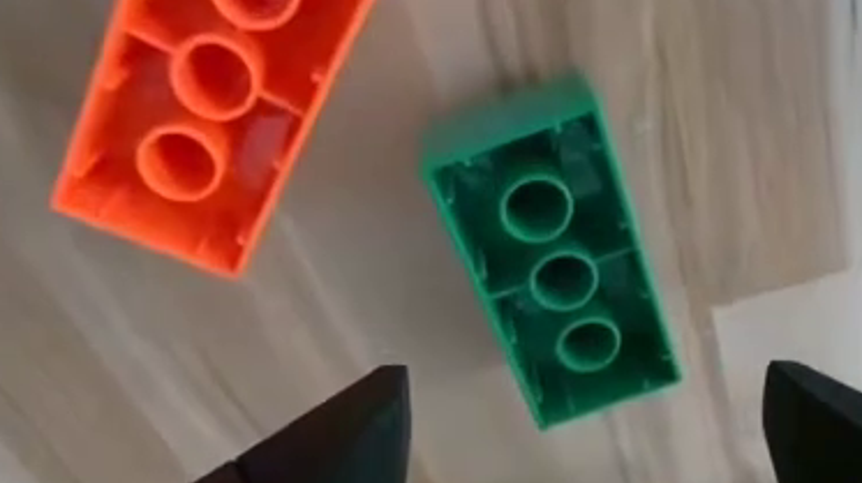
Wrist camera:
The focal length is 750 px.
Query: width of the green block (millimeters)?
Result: 32
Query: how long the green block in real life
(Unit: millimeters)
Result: 66
